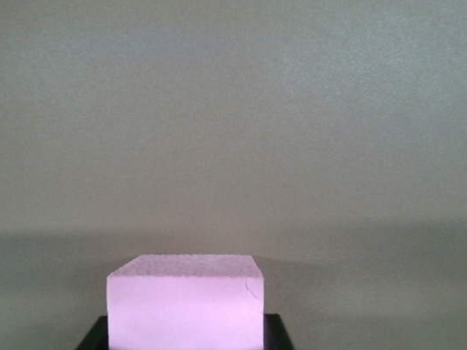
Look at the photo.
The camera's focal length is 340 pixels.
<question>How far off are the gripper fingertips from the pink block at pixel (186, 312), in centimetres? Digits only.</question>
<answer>4.3</answer>
